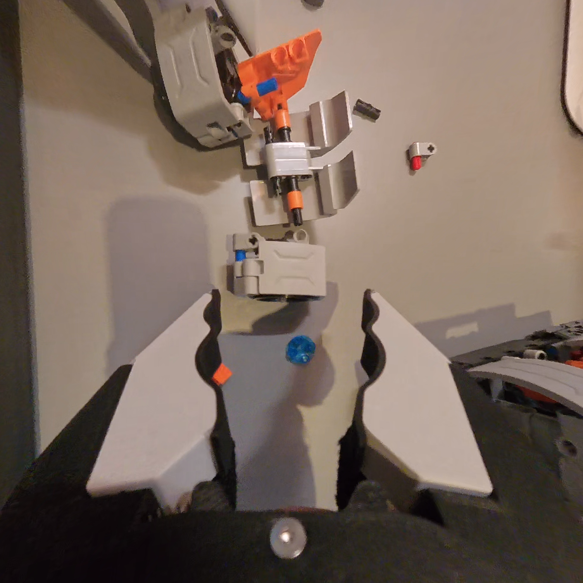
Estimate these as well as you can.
<question>The point at column 419, row 90 vs the point at column 270, row 311: how much deeper into the scene is the first?
Options: 2.1 cm | 3.9 cm</question>
<answer>3.9 cm</answer>
<question>Determine whether the point at column 272, row 103 is positioned farther from the camera than the point at column 424, row 128.
Options: No | Yes</question>
<answer>No</answer>
<question>camera to the point at column 180, row 261 distance pls
Options: 55.9 cm | 37.4 cm | 16.7 cm | 25.0 cm</question>
<answer>16.7 cm</answer>
<question>In terms of depth, which comes first from the camera: the point at column 536, row 225 or the point at column 263, row 492?
Options: the point at column 536, row 225 | the point at column 263, row 492</question>
<answer>the point at column 263, row 492</answer>
<question>how far is the point at column 419, row 90 from the point at column 270, row 311 in real life
Options: 17.2 cm | 30.7 cm</question>
<answer>17.2 cm</answer>
<question>Give me the direct distance from the point at column 272, row 103 to the point at column 263, row 492.
Options: 5.4 cm | 10.5 cm | 20.2 cm</question>
<answer>20.2 cm</answer>
